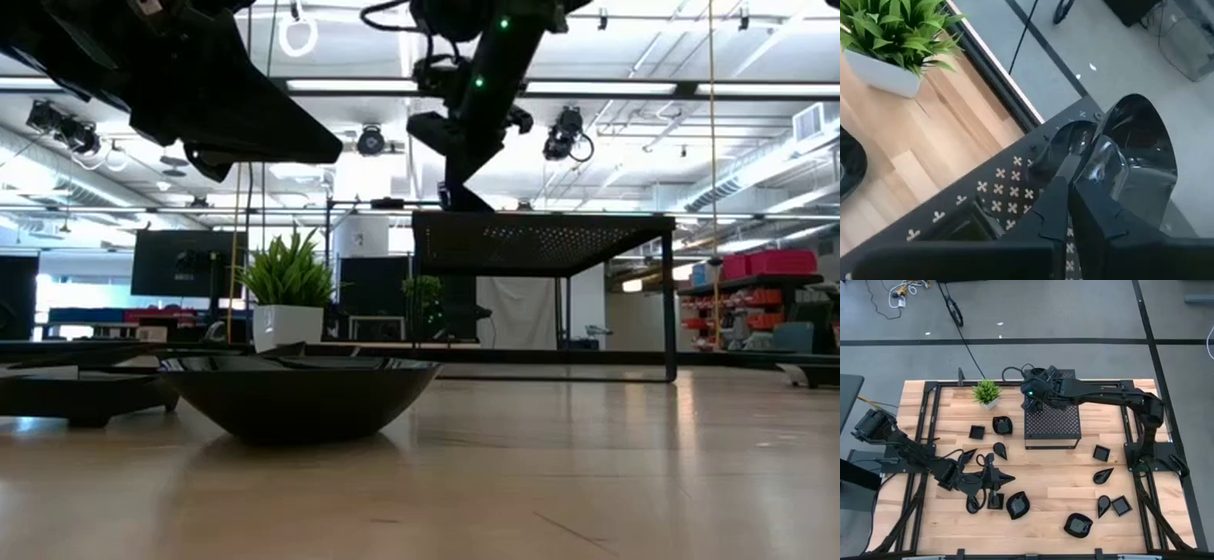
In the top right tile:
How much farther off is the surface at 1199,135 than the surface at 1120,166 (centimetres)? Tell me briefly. I'd say 182 cm.
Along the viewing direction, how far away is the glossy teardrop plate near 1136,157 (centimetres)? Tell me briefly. About 14 cm from the camera.
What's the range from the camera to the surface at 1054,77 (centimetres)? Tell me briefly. 159 cm or so.
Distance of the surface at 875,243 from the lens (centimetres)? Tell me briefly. Maybe 14 cm.
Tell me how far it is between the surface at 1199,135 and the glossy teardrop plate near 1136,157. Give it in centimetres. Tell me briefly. Roughly 224 cm in a straight line.
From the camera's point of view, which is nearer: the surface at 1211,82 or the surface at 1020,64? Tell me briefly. Going with the surface at 1020,64.
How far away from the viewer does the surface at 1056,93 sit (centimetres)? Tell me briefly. The depth is 155 cm.
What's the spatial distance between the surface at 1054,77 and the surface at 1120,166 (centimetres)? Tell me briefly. They're about 151 cm apart.
